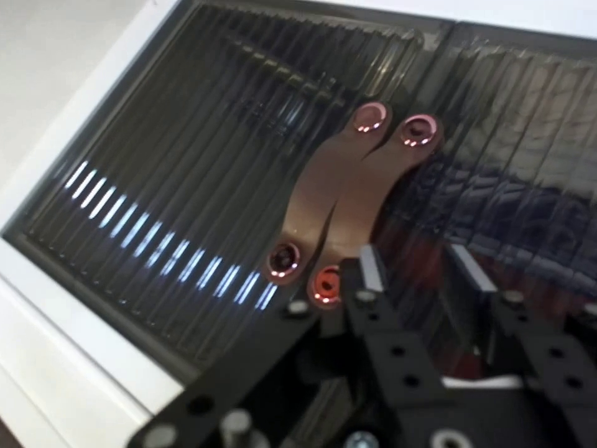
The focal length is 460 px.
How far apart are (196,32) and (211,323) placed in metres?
0.215

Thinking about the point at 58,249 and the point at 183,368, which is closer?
the point at 183,368

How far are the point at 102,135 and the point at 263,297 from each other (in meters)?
0.174

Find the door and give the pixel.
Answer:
[555, 162]

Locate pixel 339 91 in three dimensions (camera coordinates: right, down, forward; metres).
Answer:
(0.022, -0.072, 0.248)

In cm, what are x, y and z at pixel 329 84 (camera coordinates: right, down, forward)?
(1.7, -7.7, 25.3)

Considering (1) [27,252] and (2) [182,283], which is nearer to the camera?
(2) [182,283]

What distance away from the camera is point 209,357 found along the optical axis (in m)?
0.201

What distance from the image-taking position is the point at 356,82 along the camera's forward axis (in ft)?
0.804

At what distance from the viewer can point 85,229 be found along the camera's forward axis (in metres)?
0.270

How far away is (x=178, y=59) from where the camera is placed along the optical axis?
1.041ft

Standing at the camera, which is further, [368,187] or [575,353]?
[368,187]

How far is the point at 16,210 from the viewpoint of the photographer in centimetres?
29.6

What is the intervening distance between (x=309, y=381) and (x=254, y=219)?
123 millimetres

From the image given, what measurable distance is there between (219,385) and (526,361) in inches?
2.60

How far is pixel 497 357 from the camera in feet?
0.414

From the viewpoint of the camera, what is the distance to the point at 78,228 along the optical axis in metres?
0.272

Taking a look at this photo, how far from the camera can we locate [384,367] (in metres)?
0.091
